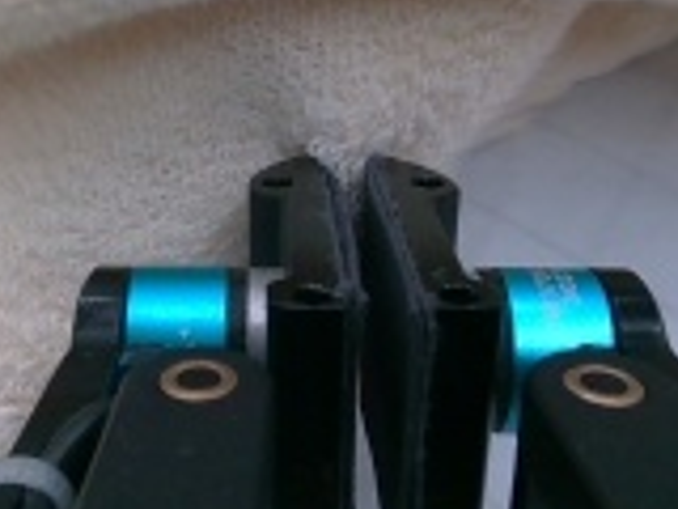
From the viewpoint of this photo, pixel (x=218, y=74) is 11.7 centimetres away.
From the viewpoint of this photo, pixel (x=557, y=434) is 7.0 centimetres away.
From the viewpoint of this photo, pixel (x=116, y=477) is 6.2 centimetres away.
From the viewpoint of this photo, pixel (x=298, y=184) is 10.5 centimetres away.
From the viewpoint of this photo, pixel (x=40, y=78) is 11.6 centimetres away.
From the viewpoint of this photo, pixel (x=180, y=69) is 11.7 centimetres away.
